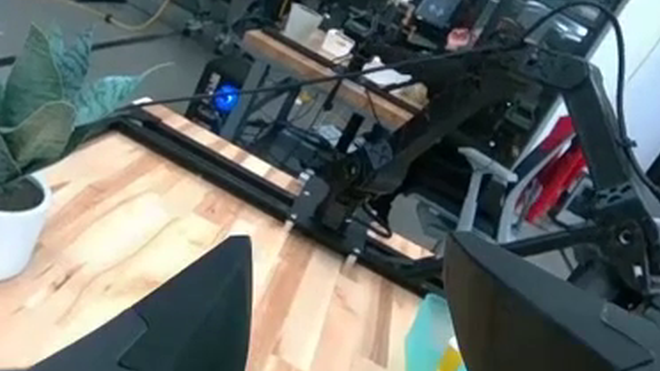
how much further does the gripper need to advance to be level with the potted plant near column 25, row 123
Report lengths in inches. Return JSON. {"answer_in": 12.9}
How far should you strafe to line up with the potted plant near column 25, row 123 (inches)? Return JSON. Count right as positive. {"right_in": -8.6}
